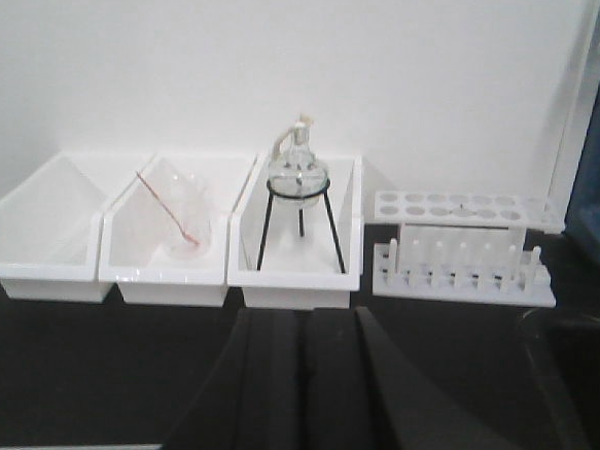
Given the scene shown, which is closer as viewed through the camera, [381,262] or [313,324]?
[313,324]

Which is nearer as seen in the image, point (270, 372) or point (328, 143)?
point (270, 372)

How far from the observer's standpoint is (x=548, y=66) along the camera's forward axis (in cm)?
65.2

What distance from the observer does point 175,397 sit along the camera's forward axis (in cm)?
53.0

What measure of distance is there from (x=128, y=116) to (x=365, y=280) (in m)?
0.422

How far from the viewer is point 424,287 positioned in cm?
64.9

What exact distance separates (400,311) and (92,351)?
1.193 feet

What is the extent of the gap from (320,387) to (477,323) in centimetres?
56.0

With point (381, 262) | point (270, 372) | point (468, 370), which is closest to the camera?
point (270, 372)

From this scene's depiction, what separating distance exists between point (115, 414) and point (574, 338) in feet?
1.642

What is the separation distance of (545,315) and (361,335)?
584 millimetres

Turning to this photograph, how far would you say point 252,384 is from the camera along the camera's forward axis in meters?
0.086

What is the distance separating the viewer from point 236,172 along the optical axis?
764 mm

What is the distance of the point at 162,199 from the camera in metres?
0.702

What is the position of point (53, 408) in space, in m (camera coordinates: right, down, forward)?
(-0.249, 0.185, 0.524)

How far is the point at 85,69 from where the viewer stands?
72.4cm

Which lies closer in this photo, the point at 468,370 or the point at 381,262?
the point at 468,370

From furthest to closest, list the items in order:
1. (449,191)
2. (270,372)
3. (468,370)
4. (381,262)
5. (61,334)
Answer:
(449,191) → (381,262) → (61,334) → (468,370) → (270,372)

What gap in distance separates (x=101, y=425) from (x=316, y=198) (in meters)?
0.336

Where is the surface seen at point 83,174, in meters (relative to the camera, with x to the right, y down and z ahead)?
(-0.337, -0.079, 0.796)

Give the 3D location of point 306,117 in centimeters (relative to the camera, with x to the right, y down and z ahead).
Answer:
(0.7, -13.0, 61.3)

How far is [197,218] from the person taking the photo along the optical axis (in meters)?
0.727

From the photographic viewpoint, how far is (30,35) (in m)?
0.706
